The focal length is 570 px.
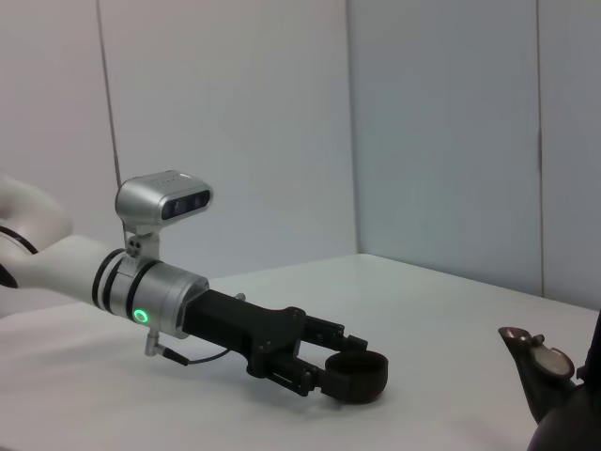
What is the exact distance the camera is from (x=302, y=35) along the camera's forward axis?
36.06 inches

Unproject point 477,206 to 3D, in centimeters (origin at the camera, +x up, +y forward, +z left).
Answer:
(2.8, 78.0, -23.3)

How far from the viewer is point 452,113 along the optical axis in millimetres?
791

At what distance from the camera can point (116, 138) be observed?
0.81 m

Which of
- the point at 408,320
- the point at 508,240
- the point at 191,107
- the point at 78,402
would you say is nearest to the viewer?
the point at 78,402

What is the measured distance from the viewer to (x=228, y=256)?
90.7cm

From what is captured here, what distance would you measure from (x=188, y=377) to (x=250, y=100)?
19.32 inches

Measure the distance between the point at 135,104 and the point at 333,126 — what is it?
0.33 meters

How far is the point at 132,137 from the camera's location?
0.82 meters

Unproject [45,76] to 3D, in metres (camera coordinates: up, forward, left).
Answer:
(0.197, 0.755, 0.344)

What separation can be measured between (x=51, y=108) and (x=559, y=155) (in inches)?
25.35

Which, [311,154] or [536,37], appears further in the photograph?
[311,154]

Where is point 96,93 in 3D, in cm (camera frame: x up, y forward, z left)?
(18.3, 78.7, 28.9)

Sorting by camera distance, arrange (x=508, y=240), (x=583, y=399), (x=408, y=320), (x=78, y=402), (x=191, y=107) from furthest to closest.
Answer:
1. (x=191, y=107)
2. (x=508, y=240)
3. (x=408, y=320)
4. (x=78, y=402)
5. (x=583, y=399)

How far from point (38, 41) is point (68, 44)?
0.04 metres

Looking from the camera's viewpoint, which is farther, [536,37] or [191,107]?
[191,107]

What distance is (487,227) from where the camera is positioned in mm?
770

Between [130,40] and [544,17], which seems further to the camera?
[130,40]

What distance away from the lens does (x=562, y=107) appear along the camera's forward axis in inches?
25.53

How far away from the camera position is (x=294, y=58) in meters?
0.91

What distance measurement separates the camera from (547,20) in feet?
2.12

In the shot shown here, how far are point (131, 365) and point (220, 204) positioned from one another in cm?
36.3

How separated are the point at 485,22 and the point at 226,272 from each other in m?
0.52
